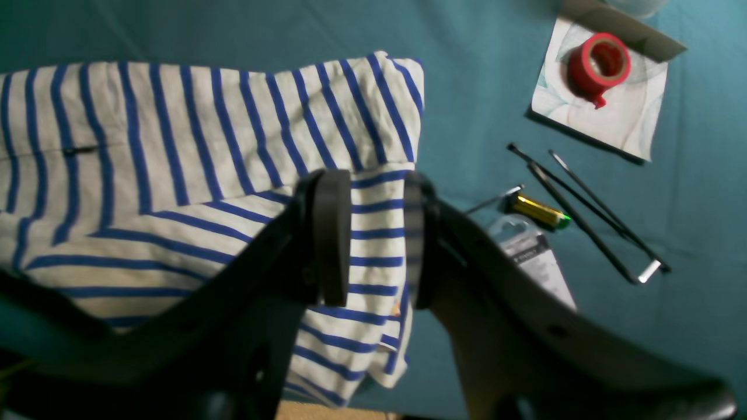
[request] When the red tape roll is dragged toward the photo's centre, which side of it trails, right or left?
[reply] right
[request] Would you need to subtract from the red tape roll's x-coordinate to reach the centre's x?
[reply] yes
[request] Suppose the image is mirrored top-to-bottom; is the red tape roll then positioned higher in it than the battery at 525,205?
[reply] no
